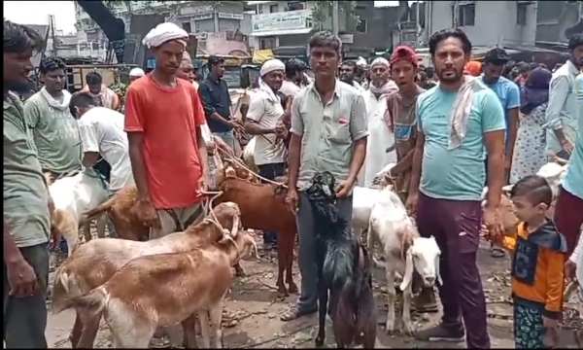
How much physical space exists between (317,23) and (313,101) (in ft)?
66.7

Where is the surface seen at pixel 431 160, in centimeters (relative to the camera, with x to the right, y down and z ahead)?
(81, -8, 342)

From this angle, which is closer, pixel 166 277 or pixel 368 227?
pixel 166 277

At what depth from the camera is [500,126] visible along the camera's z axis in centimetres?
323

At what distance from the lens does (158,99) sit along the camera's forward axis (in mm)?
3660

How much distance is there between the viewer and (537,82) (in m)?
6.80

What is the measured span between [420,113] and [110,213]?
2599 mm

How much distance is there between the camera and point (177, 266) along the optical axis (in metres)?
3.13

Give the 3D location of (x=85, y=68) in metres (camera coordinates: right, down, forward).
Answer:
(-4.56, -2.35, 13.09)

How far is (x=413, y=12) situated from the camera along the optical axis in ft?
20.9

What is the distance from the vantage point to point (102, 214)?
5.05 m

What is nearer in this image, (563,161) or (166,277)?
(166,277)

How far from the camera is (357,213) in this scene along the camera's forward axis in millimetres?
4934

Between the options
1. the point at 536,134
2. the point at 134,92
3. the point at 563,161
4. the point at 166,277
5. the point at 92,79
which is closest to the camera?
the point at 166,277

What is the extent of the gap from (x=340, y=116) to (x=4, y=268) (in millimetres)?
2191

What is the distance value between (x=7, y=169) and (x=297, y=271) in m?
3.41

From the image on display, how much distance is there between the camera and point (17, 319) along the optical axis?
2.83 meters

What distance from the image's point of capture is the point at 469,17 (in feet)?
14.8

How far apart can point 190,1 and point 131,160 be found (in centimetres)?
2190

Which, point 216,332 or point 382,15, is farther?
point 382,15

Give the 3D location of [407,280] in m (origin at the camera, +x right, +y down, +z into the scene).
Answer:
(0.77, 0.70, 3.93)

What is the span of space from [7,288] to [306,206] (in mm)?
1945

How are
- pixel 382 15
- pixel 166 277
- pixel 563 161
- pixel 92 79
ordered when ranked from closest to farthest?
pixel 166 277 → pixel 563 161 → pixel 92 79 → pixel 382 15
